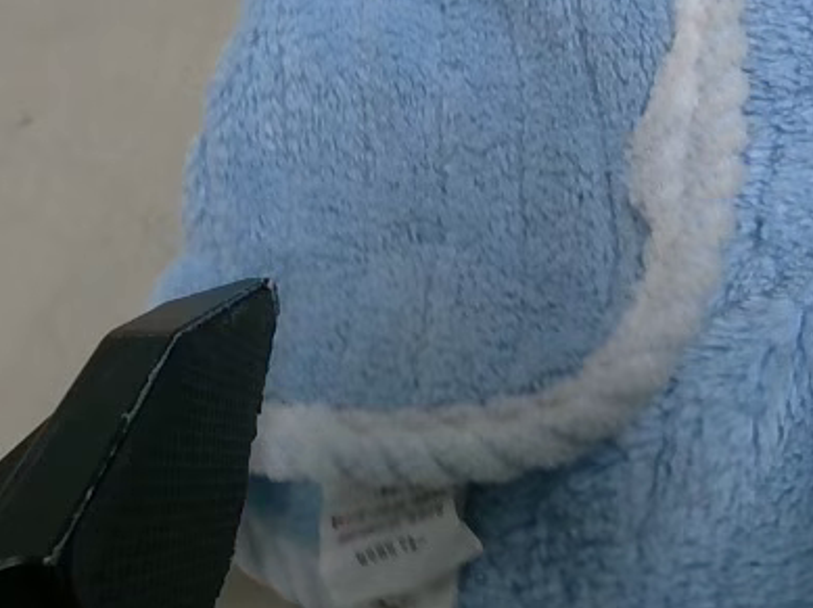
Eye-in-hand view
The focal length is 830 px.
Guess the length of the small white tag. approximately 0.7 inches
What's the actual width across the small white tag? approximately 0.5 inches
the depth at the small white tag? approximately 3.6 inches
